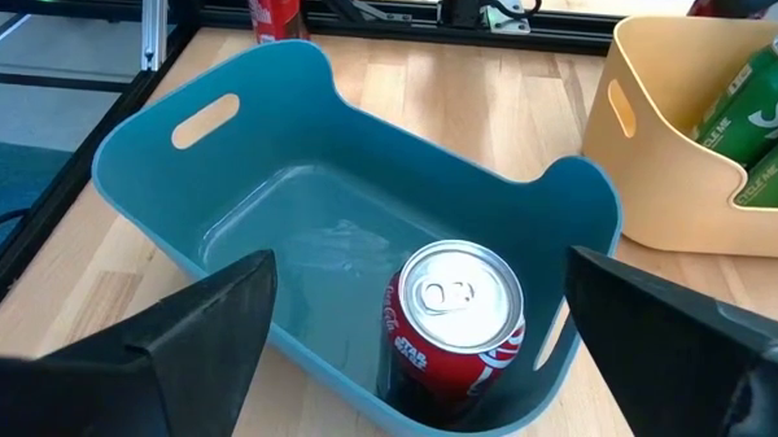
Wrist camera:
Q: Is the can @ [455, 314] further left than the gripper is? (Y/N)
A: N
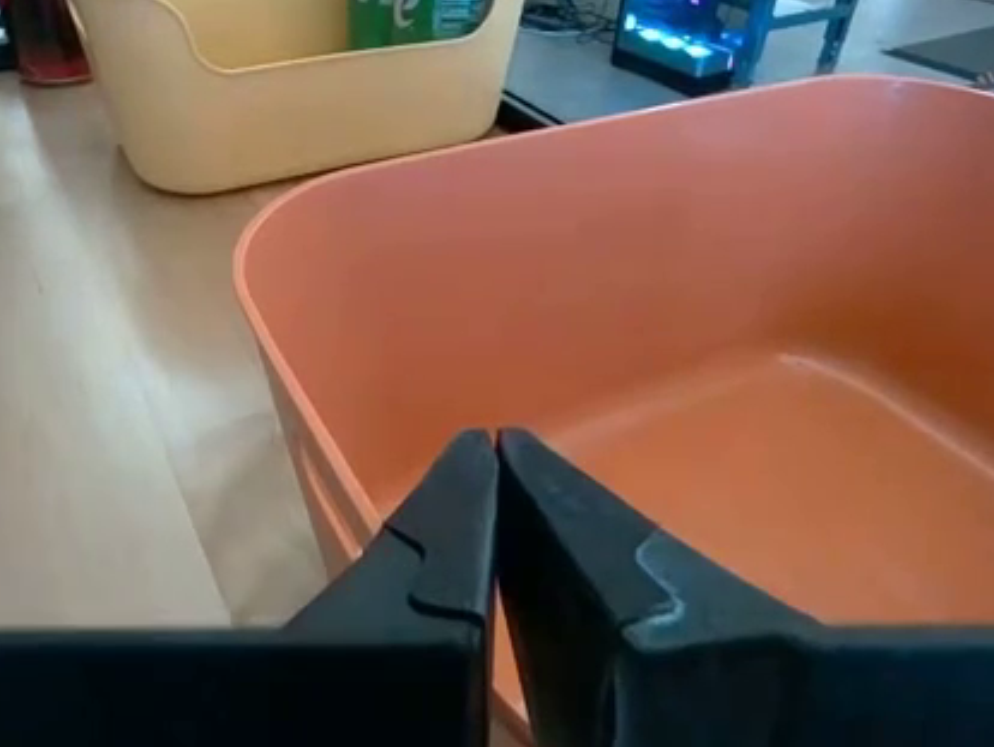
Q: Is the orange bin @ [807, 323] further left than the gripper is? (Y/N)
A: N
